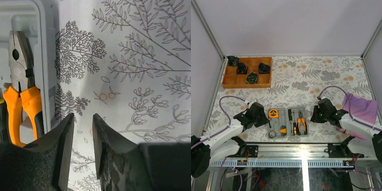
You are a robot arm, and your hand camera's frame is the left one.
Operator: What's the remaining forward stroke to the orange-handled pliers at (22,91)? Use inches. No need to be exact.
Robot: 1 in
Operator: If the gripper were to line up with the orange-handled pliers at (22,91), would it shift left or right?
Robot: Left
